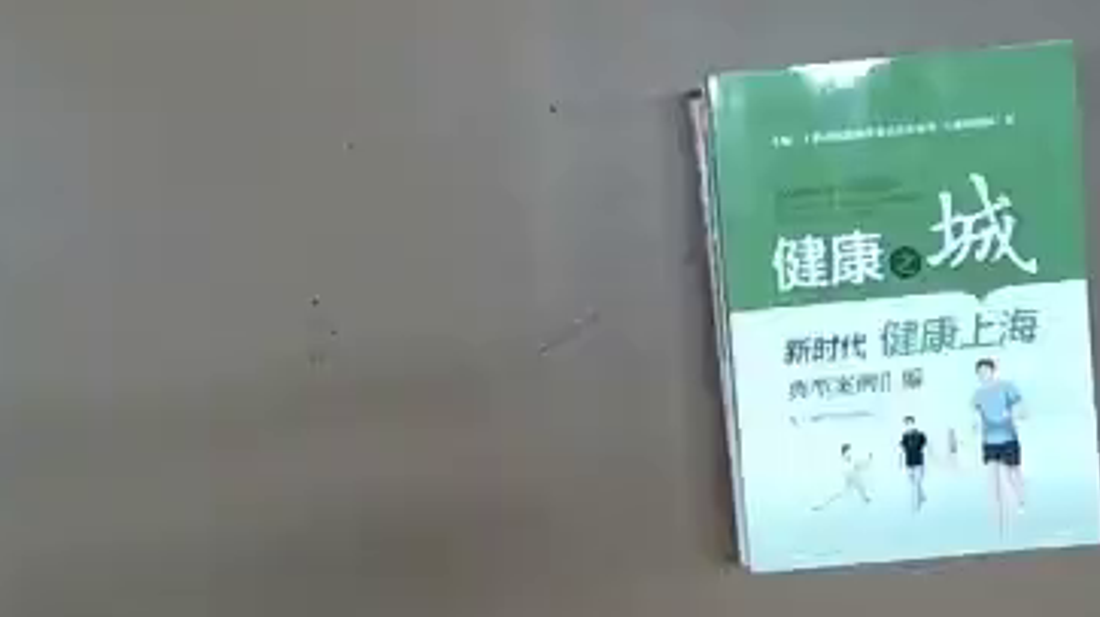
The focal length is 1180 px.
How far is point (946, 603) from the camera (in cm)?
60.8
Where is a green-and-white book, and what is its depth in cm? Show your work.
Pixel: (904, 305)
Edges: (881, 60), (925, 559)
Size in pixels = sqrt((925 - 881)^2 + (559 - 60)^2) = 501 px
True size ≈ 23.9 cm
Depth = focal length * true size / size in pixels = 1180 * 23.9 / 501 = 56.3 cm
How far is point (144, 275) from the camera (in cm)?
59.8
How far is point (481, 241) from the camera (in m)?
0.597
